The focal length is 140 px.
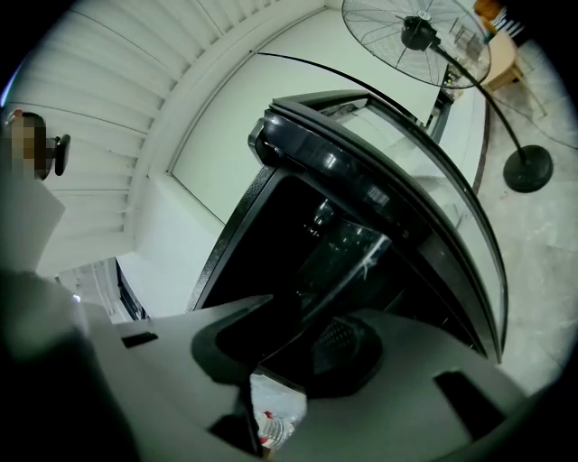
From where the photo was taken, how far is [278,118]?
0.332ft

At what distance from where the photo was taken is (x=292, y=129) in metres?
0.102

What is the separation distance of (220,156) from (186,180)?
49.8 cm

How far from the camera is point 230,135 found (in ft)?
3.362

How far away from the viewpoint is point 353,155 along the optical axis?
3.64 inches

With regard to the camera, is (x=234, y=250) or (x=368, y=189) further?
(x=234, y=250)

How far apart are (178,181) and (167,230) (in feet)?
1.825

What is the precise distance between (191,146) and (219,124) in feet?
1.307

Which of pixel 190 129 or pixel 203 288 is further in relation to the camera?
pixel 190 129

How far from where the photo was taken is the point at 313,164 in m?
0.121

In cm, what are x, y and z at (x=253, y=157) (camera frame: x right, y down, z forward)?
(-27.8, -56.6, 100.3)

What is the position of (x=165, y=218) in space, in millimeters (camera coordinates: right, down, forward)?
(-1189, -85, 1055)

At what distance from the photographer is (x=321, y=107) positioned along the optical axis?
123 mm

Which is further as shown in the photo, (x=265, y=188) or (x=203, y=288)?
(x=203, y=288)

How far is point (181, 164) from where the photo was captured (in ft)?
3.881

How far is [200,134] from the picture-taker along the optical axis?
1.093 meters

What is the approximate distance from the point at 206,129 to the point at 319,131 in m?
1.589

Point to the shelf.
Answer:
(353, 253)
